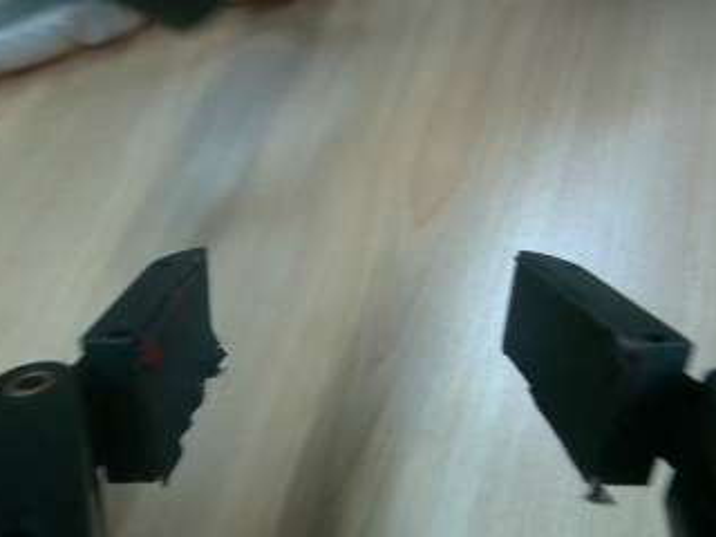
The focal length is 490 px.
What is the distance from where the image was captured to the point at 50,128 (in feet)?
0.678

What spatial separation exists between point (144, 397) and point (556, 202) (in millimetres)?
181

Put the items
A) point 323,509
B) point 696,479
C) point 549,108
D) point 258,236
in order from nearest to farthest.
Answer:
point 696,479
point 323,509
point 258,236
point 549,108

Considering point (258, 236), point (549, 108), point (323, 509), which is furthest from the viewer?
point (549, 108)

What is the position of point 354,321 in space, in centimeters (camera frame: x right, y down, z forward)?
(-0.2, 2.0, 18.4)

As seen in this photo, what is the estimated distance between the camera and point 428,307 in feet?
0.614

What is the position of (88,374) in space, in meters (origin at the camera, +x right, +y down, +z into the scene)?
(-0.039, 0.015, 0.067)

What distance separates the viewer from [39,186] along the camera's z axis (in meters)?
0.197

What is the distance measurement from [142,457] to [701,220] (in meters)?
0.219

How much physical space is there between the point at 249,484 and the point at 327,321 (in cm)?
6.3

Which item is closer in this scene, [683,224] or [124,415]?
[124,415]

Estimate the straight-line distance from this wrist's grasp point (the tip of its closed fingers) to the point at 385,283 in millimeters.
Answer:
76

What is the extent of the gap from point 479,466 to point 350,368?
55 millimetres

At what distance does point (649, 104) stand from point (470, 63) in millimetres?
78

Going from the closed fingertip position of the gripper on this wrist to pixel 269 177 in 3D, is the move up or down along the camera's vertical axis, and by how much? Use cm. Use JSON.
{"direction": "up", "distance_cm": 4.6}

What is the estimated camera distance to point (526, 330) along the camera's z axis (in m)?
0.099

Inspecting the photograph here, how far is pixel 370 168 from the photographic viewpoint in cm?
20.6

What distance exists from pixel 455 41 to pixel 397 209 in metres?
0.092

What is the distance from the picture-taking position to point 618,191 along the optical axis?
0.207m

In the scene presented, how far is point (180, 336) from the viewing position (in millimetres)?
82

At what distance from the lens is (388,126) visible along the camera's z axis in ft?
0.699

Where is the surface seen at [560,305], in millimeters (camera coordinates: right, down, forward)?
(35, 6, 88)

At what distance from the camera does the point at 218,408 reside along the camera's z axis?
0.561 feet

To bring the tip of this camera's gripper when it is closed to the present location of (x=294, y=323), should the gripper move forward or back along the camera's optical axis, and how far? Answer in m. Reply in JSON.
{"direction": "forward", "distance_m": 0.069}

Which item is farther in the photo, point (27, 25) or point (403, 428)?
point (27, 25)

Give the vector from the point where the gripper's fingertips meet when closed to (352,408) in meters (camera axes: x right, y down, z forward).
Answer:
(-0.002, 0.042, 0.060)

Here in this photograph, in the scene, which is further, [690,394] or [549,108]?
[549,108]
